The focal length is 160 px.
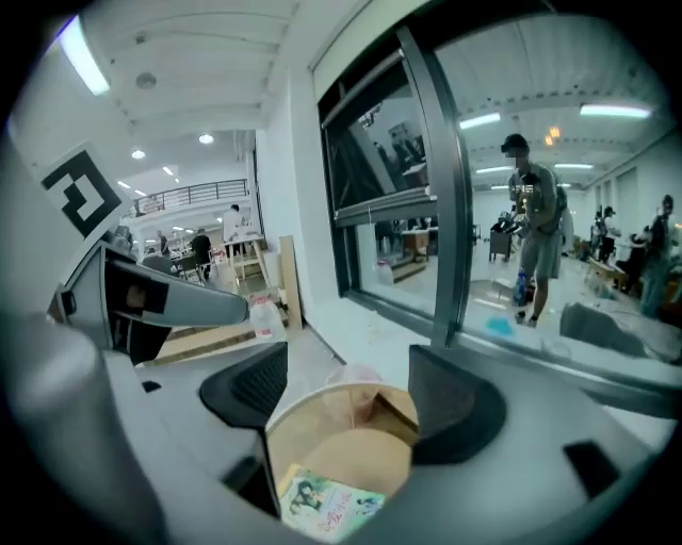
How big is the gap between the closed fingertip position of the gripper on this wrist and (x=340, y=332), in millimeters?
941

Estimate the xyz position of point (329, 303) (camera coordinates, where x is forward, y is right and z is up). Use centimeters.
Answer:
(135.6, -15.8, -30.3)

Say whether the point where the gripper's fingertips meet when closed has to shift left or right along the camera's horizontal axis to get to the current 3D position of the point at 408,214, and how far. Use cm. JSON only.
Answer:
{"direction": "right", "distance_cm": 29.1}

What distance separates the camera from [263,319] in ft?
4.105

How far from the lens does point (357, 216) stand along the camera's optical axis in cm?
101.4

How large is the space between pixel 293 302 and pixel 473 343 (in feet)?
5.482

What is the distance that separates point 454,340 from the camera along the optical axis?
65.4 centimetres

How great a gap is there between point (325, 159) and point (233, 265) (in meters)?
1.736

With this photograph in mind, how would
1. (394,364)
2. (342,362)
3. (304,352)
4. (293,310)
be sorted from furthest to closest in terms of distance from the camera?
1. (293,310)
2. (304,352)
3. (342,362)
4. (394,364)

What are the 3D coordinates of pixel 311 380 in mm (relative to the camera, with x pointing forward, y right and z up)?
(1021, -267, -819)

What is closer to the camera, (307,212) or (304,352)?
(307,212)

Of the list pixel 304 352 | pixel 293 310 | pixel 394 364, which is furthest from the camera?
pixel 293 310

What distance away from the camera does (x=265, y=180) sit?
206.5 cm

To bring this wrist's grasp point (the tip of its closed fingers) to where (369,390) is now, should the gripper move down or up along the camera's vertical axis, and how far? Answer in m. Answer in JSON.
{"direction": "down", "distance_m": 0.423}

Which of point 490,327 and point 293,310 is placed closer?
point 490,327

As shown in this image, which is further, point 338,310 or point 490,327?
point 338,310

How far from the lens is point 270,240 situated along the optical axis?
103.21 inches

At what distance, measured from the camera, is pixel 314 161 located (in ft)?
3.593

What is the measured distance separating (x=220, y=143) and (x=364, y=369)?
24.328 feet

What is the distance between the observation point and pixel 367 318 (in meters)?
1.063

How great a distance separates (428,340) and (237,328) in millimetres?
1829

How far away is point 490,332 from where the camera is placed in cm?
64.2

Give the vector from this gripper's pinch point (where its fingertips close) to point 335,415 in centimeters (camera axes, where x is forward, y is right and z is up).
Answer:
(43.4, -4.9, -57.4)

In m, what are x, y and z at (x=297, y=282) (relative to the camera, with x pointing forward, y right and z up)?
(1.560, -0.504, -0.138)

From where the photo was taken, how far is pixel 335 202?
47.20 inches

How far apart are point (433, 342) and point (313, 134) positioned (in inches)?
63.95

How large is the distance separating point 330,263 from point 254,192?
6041 millimetres
